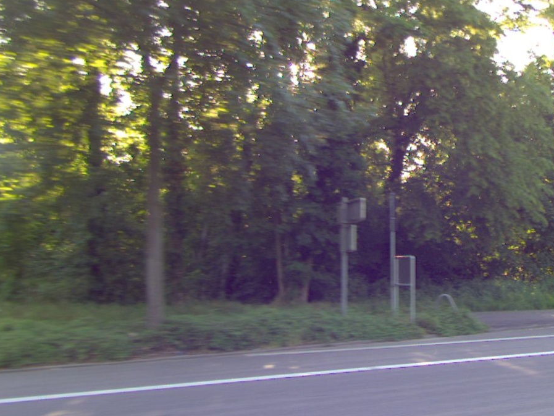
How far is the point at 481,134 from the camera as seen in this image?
1827 cm

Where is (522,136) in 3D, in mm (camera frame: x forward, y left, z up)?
(22505, -9479, 2714)

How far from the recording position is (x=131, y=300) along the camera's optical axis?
20.4m

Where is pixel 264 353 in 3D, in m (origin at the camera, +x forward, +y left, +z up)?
(11.09, 0.21, -2.51)

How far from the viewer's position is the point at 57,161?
34.9ft

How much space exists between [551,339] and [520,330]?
237cm

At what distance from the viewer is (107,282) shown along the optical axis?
19.3 m

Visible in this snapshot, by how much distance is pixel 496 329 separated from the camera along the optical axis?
14.3m

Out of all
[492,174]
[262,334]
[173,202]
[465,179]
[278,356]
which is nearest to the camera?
[278,356]

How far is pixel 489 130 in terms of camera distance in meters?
19.1

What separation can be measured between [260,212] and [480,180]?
7114mm

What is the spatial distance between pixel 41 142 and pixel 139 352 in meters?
3.85

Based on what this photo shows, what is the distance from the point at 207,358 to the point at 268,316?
2.57 m

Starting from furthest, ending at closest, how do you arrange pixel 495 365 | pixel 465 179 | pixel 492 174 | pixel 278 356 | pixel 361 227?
1. pixel 361 227
2. pixel 465 179
3. pixel 492 174
4. pixel 278 356
5. pixel 495 365

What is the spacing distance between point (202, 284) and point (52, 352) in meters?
11.6

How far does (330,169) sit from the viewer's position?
2017cm

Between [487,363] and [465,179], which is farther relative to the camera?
[465,179]

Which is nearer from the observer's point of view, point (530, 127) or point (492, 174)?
point (492, 174)

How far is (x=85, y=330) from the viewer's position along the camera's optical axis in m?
11.4

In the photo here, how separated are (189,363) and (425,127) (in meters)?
11.0

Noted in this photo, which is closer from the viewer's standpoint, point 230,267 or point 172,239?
point 172,239

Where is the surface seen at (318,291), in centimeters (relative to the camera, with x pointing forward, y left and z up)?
(2227, -156, -292)

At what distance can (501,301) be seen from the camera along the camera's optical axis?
2127cm
